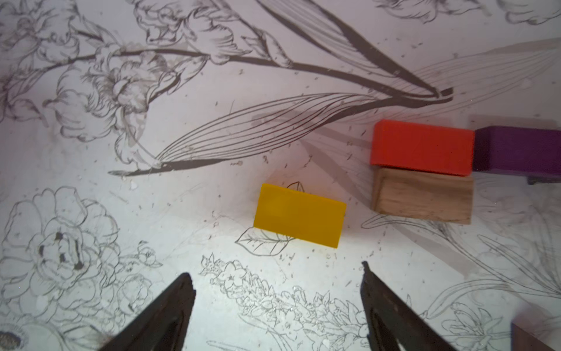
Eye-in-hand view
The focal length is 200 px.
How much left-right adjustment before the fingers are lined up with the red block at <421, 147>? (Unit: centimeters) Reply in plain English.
To line the gripper up with the red block at <421, 147>, it needs to move 9.8 centimeters right.

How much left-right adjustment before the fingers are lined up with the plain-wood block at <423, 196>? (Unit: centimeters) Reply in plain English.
To line the gripper up with the plain-wood block at <423, 196>, it needs to move 9.9 centimeters right.

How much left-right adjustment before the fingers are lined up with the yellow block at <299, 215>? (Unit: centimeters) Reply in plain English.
To line the gripper up with the yellow block at <299, 215>, it needs to move 1.6 centimeters right.

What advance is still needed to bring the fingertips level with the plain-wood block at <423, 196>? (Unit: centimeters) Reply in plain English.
The plain-wood block at <423, 196> lies ahead of the gripper tips, along the gripper axis, by 5.1 centimeters.

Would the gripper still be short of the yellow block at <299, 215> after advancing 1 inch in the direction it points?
yes

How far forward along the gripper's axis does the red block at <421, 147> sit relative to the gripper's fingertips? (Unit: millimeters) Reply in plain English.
Moving straight along its axis, the tool tip reaches the level of the red block at <421, 147> after 65 millimeters.

